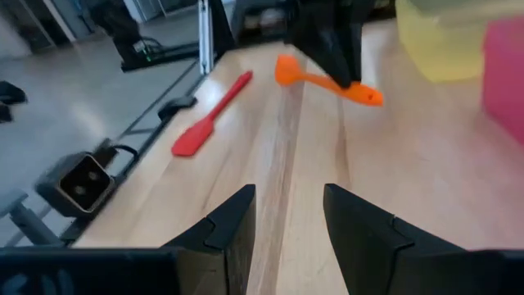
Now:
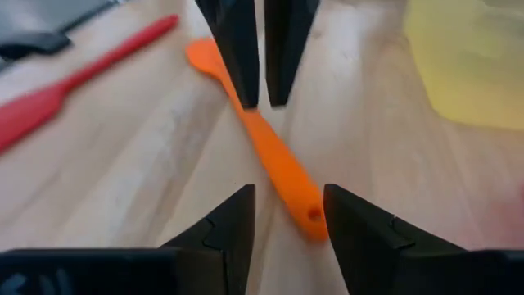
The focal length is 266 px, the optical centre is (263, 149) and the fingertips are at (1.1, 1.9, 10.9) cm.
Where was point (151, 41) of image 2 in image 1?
[241, 87]
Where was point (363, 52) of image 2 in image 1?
[376, 62]
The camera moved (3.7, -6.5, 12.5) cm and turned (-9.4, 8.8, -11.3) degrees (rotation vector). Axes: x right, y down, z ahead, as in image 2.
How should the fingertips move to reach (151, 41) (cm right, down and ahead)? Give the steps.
Match in image 1: (241, 87)
Lens distortion: small
Corrected for the turn = (241, 87) rotated by (9.4, -8.8, 11.3) degrees = (215, 29)
Shift in x = 215 - 151 = 64 px
Pixels from centre = 215 - 263 = -48 px
Depth = (focal length * move right - pixels from centre * move ahead) / shift = (266 * 3.7 - (-48) * 12.5) / 64 = (984.2 - (-600)) / 64 = 1584.2 / 64 = 24.8 cm
Right of the camera = (x - centre x) * depth / focal length = (151 - 263) * 24.8 / 266 = -10.4 cm
Down from the camera = (y - centre y) * depth / focal length = (41 - 149) * 24.8 / 266 = -10.1 cm
From the fingertips = (right, down, depth) - fingertips = (-10.4, -10.1, 24.8) - (1.1, 1.9, 10.9) = (-11.5, -12.0, 13.9) cm
If I closed now, would that point be between the fingertips? no
